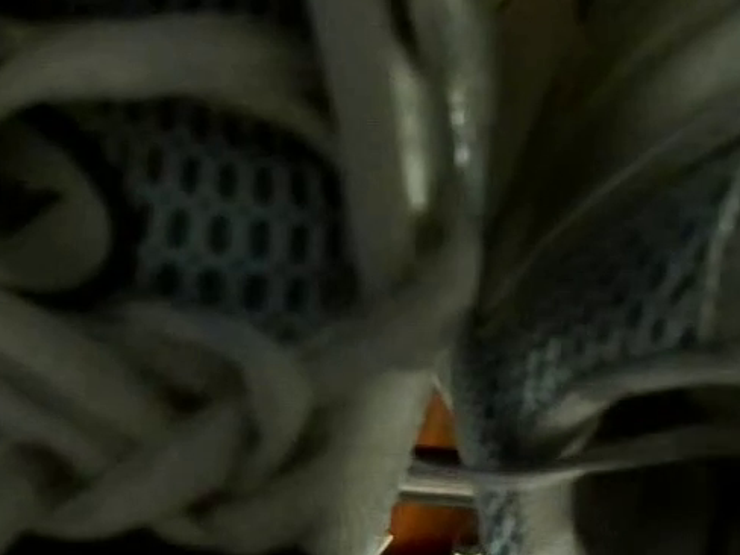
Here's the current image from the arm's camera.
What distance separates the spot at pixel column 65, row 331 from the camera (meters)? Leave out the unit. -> 0.092
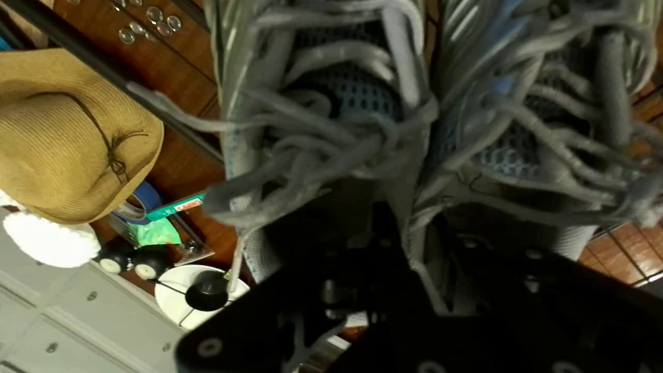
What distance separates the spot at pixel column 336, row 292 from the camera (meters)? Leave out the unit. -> 0.119
